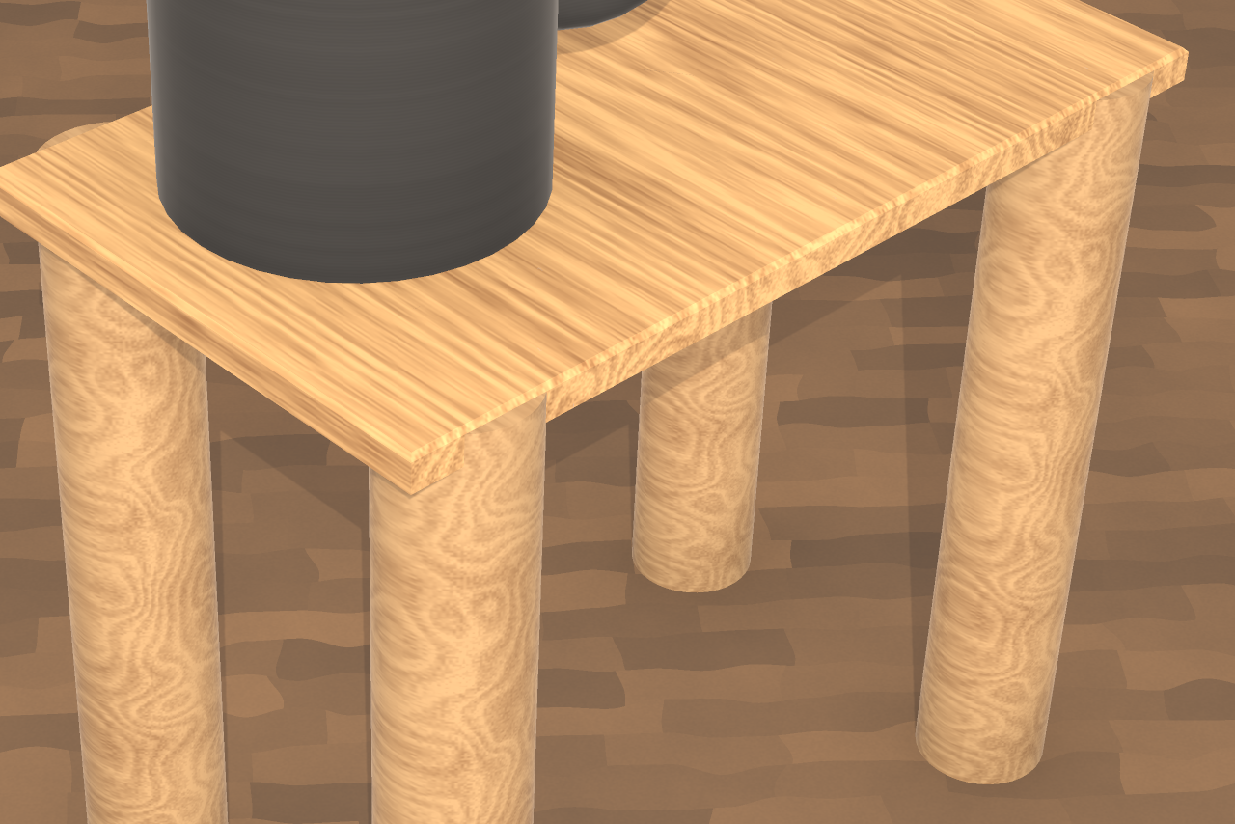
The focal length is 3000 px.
The spot at pixel <1220, 72> sits 0.905 m from the camera.
Of the spot at pixel <377, 425> and the spot at pixel <1151, 260>, the more distant from the viewpoint is the spot at pixel <1151, 260>.
In the real scene, the spot at pixel <1133, 252> and the spot at pixel <1220, 72> are separated by 0.111 m, point to point.
Measured in 3D, the distance from the spot at pixel <1151, 260> to the spot at pixel <148, 569> is 0.360 m.
